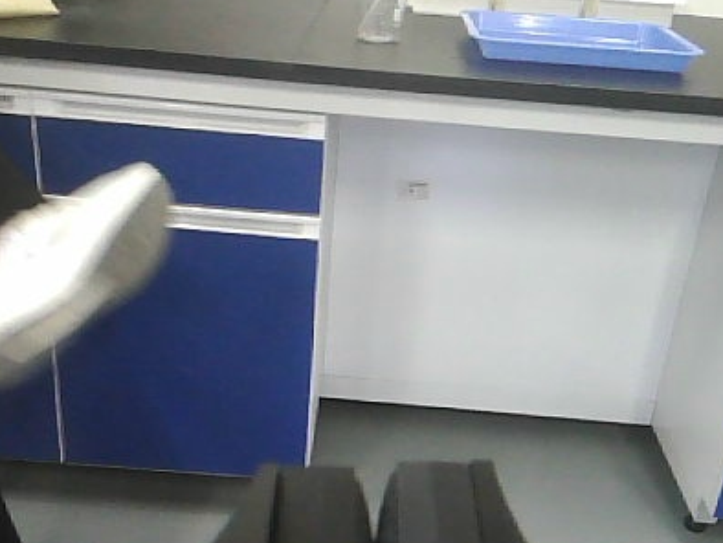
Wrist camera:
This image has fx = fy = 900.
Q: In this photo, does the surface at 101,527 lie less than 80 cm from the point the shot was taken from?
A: No
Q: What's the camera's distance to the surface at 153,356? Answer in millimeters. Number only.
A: 1350
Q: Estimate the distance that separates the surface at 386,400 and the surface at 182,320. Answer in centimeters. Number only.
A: 57.6
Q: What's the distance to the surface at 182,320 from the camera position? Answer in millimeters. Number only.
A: 1326
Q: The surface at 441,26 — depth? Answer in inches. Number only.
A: 58.0
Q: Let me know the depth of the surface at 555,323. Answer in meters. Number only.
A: 1.691
